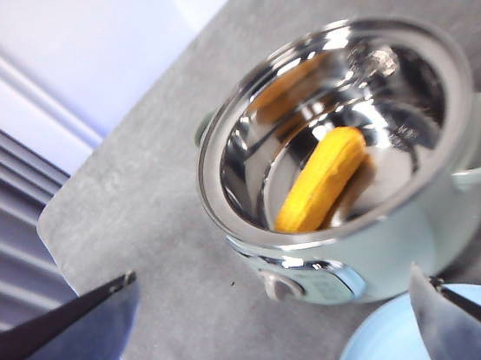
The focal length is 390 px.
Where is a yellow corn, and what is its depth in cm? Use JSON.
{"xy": [324, 177], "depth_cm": 35.9}
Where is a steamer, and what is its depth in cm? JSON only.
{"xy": [401, 250], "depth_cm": 28.1}
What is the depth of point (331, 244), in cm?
26.4
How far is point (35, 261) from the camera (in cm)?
141.8
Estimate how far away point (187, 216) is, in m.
0.546
